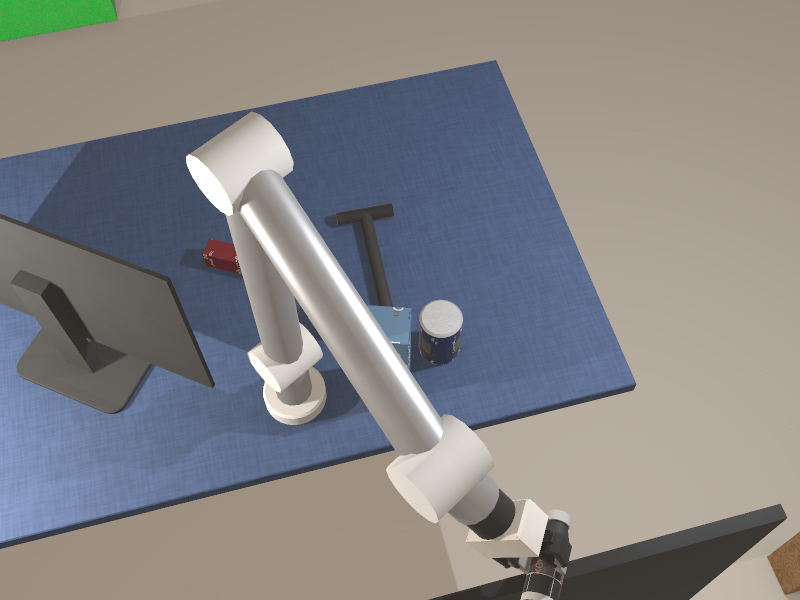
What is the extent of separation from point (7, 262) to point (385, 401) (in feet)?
2.404

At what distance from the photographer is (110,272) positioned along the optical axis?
4.134 feet

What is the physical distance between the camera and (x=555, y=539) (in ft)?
3.483

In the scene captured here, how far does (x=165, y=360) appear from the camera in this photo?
1.476 m

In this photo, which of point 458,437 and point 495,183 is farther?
point 495,183

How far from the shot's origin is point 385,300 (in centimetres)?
166.1

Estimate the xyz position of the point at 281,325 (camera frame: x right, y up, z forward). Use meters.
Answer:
(-0.169, -0.036, 1.305)

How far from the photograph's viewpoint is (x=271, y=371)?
1.401 m

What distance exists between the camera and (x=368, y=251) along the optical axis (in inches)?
67.77

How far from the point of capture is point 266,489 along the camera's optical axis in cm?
247.1

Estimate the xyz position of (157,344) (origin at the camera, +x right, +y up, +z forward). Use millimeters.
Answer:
(-379, -70, 1428)

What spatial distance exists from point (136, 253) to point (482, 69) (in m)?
0.832

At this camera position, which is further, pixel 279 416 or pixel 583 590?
pixel 279 416

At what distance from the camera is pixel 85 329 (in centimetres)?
151.1

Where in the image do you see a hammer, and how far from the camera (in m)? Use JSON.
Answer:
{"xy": [371, 244], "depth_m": 1.724}

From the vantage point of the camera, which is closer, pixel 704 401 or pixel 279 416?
pixel 279 416

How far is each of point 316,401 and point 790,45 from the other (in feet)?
8.457

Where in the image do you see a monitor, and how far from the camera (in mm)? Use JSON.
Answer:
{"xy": [97, 311], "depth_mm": 1414}

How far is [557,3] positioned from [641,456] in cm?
178.6
